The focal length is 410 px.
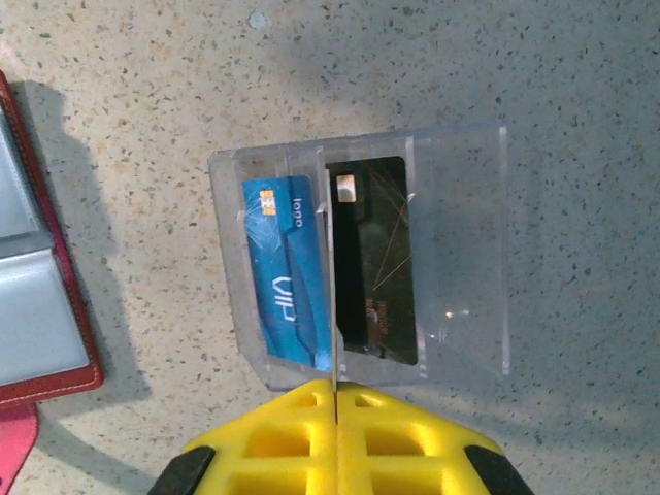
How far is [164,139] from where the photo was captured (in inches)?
7.57

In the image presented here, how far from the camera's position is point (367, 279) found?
6.63 inches

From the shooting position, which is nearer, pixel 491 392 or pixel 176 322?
pixel 176 322

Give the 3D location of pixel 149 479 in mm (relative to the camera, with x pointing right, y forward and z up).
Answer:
(-104, 228, -130)

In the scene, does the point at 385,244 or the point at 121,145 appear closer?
the point at 385,244

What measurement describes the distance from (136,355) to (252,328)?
0.063 meters

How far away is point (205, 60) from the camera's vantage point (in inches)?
7.37

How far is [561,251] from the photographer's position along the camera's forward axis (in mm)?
224

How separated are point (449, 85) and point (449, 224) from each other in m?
0.070

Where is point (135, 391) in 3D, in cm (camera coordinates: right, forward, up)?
(-10.6, 21.7, -7.6)

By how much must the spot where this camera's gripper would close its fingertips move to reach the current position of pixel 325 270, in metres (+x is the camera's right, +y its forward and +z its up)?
(-0.004, 0.071, 0.027)

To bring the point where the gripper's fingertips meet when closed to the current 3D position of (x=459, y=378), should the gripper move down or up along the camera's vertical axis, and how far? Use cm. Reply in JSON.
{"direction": "down", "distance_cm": 3.9}

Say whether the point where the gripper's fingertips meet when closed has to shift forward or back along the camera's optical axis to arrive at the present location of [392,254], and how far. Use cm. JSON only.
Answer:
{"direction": "forward", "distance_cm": 6.7}

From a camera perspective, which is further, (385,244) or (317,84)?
(317,84)

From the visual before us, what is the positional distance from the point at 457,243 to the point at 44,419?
241mm

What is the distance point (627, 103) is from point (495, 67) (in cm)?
7.6

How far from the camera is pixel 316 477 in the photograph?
0.055 meters

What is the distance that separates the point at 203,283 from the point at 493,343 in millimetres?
165

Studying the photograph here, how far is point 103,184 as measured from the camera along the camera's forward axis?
0.636ft

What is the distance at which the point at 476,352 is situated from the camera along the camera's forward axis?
0.231 metres

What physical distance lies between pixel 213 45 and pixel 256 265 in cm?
10.4

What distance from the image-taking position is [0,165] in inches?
7.03

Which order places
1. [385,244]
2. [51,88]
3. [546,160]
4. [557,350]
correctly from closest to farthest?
[385,244] → [51,88] → [546,160] → [557,350]

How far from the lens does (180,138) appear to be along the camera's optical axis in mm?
193

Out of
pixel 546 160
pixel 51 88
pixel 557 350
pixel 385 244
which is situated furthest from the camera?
pixel 557 350

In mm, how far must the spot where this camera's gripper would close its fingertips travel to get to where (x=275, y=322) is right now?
101

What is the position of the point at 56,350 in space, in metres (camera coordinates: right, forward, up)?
(-0.137, 0.199, -0.049)
